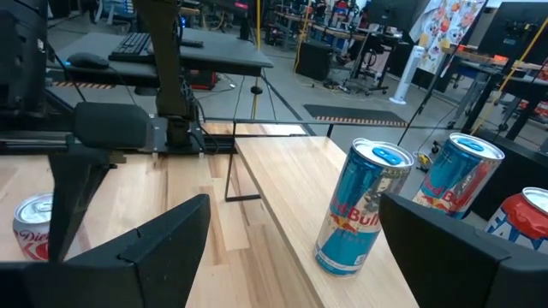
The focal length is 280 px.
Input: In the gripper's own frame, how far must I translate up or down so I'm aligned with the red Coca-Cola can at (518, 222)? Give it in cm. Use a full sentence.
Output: The up/down offset of the red Coca-Cola can at (518, 222) from the tool axis, in gripper coordinates, is 7.8 cm down.
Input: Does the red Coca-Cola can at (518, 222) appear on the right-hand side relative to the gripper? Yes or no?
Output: yes
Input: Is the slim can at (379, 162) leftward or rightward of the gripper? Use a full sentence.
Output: Aligning the TCP with the slim can at (379, 162) requires a shift to the right.
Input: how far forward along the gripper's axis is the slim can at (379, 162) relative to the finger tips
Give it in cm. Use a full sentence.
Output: To be level with the slim can at (379, 162), the gripper must still advance 10.9 cm.
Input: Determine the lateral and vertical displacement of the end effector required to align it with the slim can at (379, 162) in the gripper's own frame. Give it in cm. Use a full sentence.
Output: In the gripper's own frame, pointing the fingers straight at the slim can at (379, 162) calls for a shift of 7.5 cm right and 2.6 cm down.
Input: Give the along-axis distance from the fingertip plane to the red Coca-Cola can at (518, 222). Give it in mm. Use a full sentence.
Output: The forward offset of the red Coca-Cola can at (518, 222) from the gripper's fingertips along the tool axis is 103 mm.
